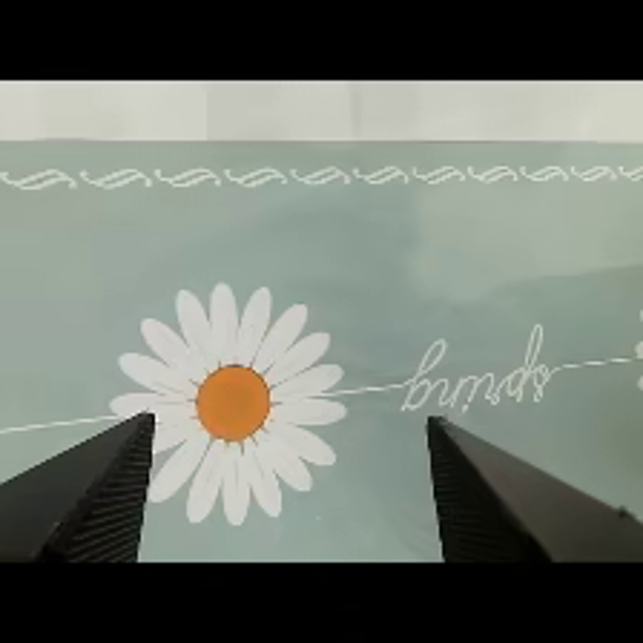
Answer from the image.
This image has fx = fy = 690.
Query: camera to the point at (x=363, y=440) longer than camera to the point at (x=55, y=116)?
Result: yes
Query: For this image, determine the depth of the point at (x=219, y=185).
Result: approximately 34.5 centimetres
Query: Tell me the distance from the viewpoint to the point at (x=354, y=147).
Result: approximately 36.7 centimetres
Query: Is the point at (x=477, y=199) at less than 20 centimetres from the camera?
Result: no
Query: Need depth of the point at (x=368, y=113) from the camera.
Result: approximately 36.8 centimetres
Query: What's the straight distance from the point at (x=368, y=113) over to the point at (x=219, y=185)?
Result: approximately 9.1 centimetres
